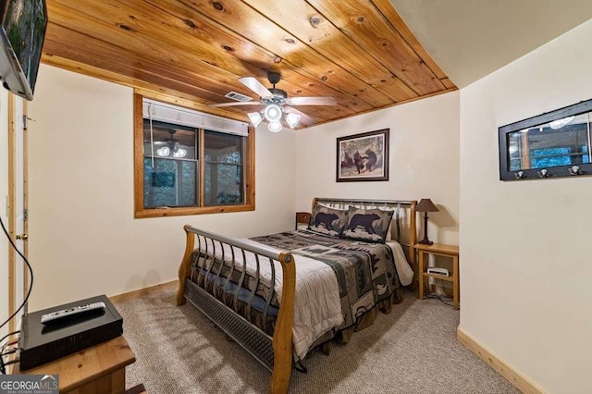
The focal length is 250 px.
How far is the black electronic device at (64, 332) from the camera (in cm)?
91.4
